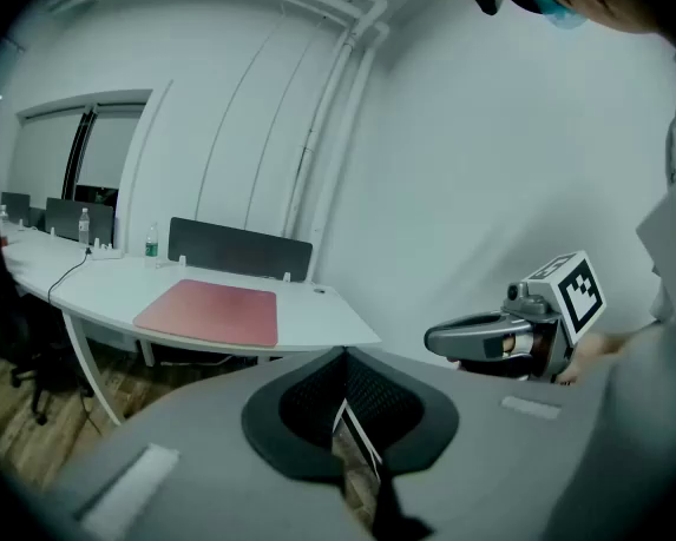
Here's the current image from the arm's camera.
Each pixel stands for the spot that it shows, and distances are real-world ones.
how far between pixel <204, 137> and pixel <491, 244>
approx. 143.4 cm
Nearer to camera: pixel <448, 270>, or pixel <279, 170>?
pixel <448, 270>
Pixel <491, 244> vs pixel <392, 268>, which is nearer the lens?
pixel <491, 244>
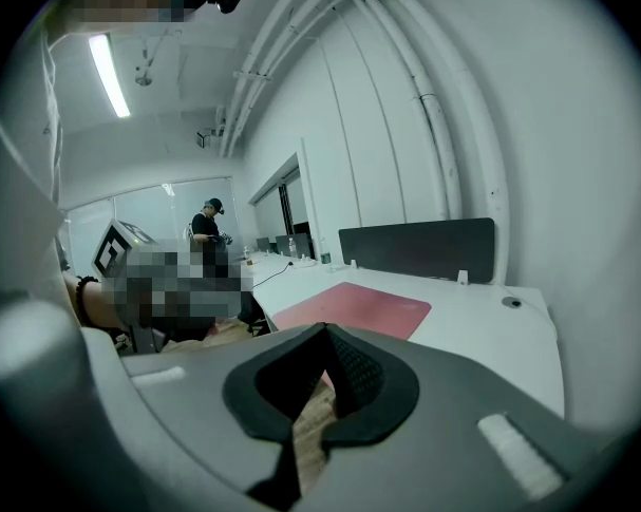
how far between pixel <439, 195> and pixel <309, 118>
approx. 118.6 cm
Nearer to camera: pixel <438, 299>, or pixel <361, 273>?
pixel <438, 299>
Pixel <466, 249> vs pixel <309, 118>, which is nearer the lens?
pixel <466, 249>
